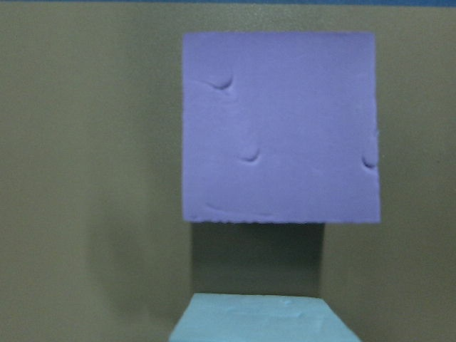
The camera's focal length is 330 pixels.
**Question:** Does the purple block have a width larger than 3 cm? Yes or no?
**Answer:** yes

